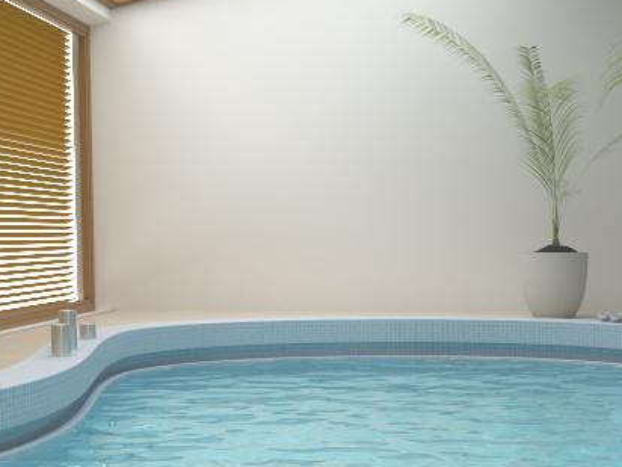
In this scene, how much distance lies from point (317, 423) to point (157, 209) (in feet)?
23.4

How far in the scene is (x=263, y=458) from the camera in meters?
6.48

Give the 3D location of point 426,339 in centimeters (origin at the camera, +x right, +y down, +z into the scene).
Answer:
(102, 93, 1176)

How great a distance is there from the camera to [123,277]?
14510 mm

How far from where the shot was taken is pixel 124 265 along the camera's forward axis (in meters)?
14.5

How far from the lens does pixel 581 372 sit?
10.3 meters

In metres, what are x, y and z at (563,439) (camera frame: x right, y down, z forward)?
(1.34, 1.09, 7.00)

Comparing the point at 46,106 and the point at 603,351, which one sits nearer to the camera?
the point at 603,351

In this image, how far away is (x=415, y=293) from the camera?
14.2 metres

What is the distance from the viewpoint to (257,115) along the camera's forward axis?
1434 centimetres

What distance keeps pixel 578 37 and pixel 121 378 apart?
6.48 metres

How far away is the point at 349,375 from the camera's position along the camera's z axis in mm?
10243

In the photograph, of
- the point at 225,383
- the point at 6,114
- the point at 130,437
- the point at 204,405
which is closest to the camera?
the point at 130,437

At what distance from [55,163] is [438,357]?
15.5 ft

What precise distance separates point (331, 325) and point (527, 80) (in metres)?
3.46

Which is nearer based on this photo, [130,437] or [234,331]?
[130,437]

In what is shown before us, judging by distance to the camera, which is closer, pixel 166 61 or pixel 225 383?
pixel 225 383

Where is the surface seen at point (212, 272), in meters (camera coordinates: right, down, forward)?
(-1.05, 0.43, 14.40)

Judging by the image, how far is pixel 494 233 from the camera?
14056 mm

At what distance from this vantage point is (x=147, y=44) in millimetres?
14469

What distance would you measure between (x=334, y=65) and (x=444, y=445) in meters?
7.95

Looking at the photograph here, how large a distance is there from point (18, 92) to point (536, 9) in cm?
529

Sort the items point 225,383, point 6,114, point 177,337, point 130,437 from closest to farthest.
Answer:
point 130,437
point 225,383
point 177,337
point 6,114
